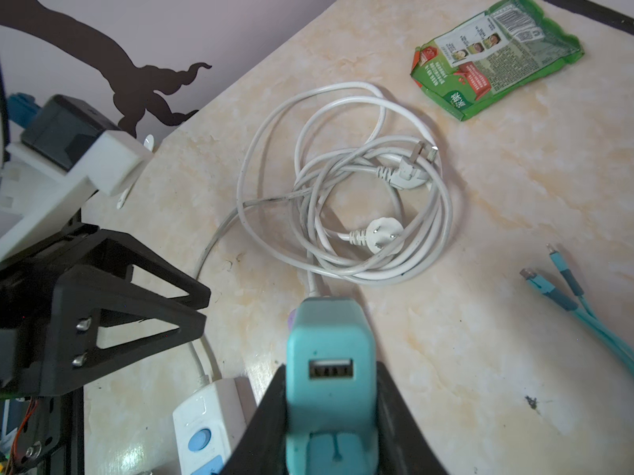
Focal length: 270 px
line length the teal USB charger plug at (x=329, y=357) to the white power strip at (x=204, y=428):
22.8 cm
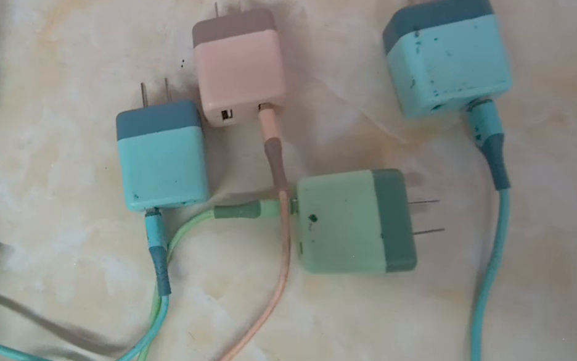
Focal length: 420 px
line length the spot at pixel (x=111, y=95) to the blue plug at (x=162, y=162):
6.1 cm
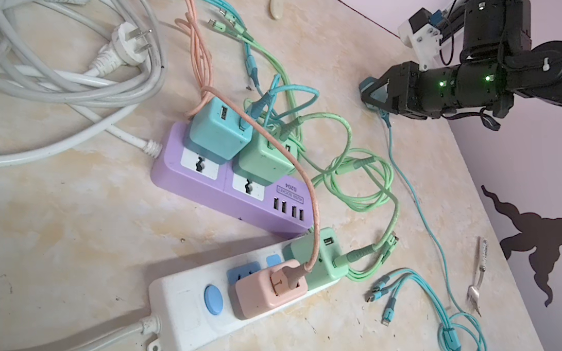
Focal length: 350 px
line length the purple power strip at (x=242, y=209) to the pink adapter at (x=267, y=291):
9.9 cm
